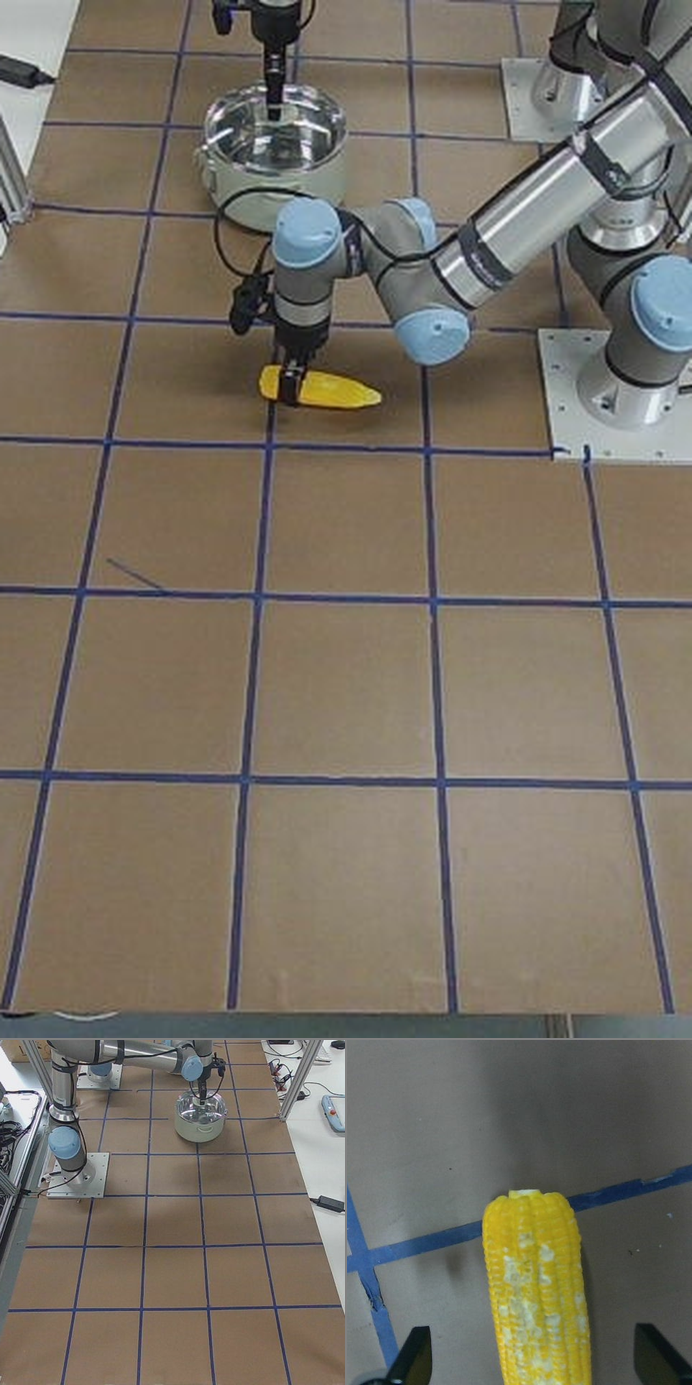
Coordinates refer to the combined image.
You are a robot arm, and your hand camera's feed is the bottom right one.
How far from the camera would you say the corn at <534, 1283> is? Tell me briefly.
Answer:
Roughly 16cm from the viewpoint.
